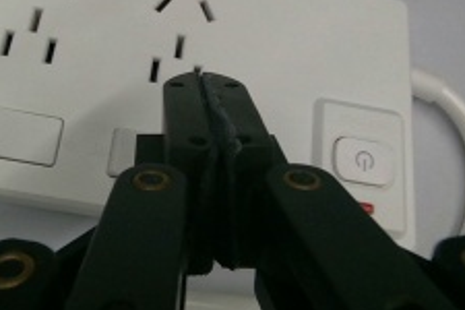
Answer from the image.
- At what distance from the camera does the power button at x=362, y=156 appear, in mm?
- 132 millimetres.
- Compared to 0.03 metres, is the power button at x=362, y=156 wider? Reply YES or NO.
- NO.
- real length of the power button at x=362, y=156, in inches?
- 0.7 inches.
